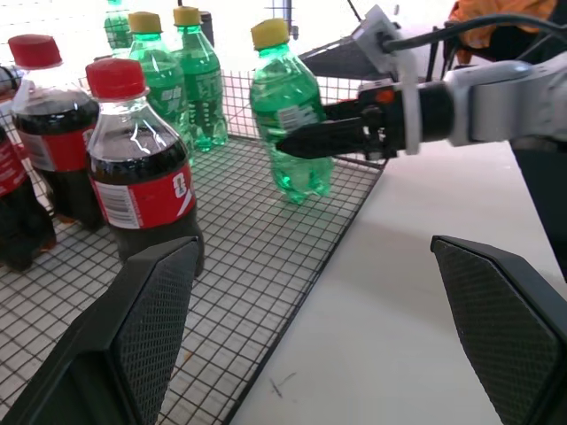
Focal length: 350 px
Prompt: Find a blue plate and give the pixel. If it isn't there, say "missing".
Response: missing

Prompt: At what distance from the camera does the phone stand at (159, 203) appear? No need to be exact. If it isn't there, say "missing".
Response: missing

